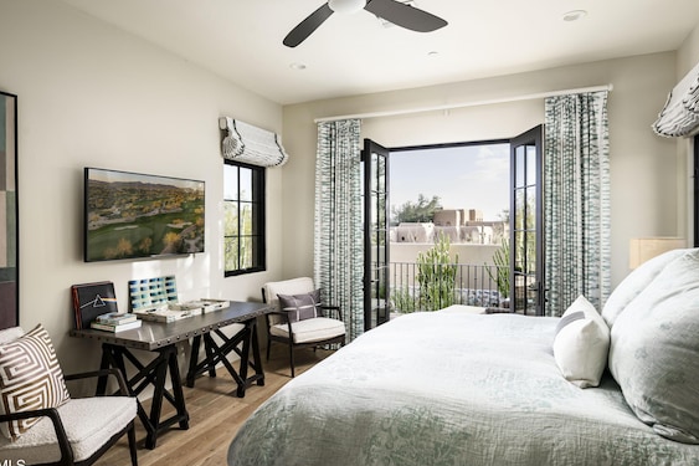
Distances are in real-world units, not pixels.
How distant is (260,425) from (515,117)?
12.3 ft

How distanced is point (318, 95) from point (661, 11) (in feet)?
10.1

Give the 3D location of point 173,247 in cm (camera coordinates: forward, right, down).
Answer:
(359, -145, 12)

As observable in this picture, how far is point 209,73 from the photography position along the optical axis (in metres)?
4.02

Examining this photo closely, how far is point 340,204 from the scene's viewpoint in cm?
484

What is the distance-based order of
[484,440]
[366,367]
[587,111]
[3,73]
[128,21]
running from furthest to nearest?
[587,111] → [128,21] → [3,73] → [366,367] → [484,440]

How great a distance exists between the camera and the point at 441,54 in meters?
3.74

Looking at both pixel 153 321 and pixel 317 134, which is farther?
pixel 317 134

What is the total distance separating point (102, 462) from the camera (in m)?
2.49

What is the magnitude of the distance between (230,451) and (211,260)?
2.61 m

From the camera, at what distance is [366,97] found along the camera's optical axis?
16.0 feet

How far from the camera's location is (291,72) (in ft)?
13.6

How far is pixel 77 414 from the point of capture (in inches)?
83.4

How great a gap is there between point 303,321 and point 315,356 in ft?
1.82

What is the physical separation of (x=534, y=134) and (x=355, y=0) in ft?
7.45

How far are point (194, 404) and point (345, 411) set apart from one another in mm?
2251

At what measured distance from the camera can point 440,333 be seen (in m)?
2.39

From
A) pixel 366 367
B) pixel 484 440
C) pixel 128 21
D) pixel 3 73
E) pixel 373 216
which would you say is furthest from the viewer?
pixel 373 216

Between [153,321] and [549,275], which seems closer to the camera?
[153,321]

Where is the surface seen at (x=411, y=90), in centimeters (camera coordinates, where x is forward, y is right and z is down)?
(468, 66, -152)

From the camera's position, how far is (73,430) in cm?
197

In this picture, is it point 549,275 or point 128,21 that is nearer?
point 128,21

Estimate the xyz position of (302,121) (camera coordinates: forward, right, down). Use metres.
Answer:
(5.14, -0.56, -1.31)
